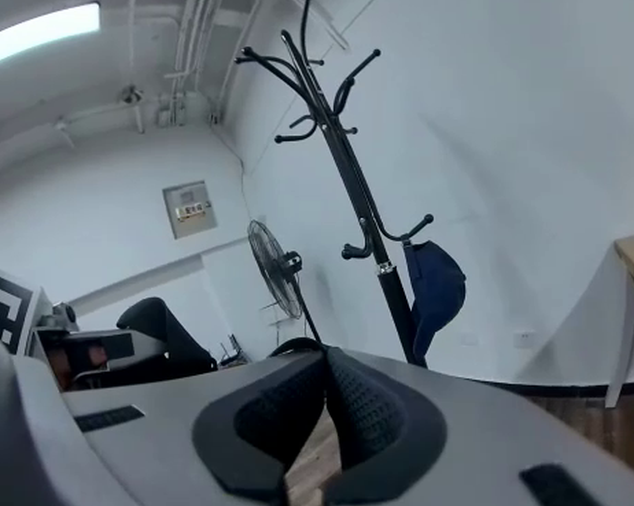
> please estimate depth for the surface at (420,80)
approx. 0.69 metres
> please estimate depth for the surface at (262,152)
approx. 1.97 metres
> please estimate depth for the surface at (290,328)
approx. 2.46 metres
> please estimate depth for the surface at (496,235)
approx. 0.68 metres
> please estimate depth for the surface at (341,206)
approx. 1.35 metres
